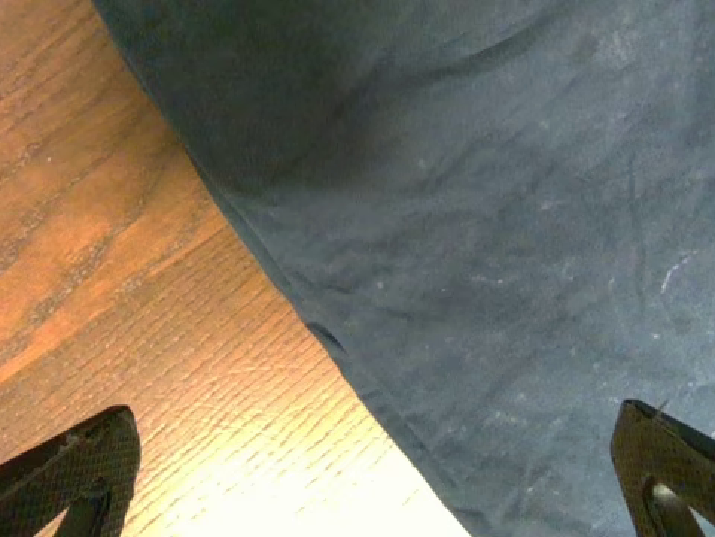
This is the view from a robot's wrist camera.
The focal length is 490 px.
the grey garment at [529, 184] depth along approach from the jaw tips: 13.5 centimetres
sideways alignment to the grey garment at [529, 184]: 6.8 centimetres to the right
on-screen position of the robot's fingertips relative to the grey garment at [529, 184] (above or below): below
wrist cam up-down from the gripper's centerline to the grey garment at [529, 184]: 1.7 centimetres up
